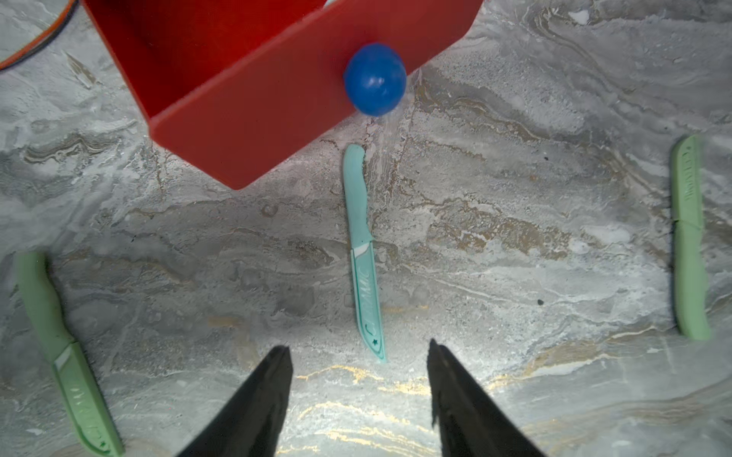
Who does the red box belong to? I can't tell from the photo who owns the red box.
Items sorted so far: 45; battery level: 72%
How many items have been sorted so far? 45 items
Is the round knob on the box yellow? No, the round knob is blue.
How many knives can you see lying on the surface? There are three knives on the surface.
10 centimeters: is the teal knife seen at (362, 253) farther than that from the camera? yes
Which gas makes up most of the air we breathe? Nitrogen
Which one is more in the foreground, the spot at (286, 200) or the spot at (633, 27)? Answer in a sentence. Looking at the spot at (286, 200) and the spot at (633, 27), what sits nearer the lens is the spot at (286, 200).
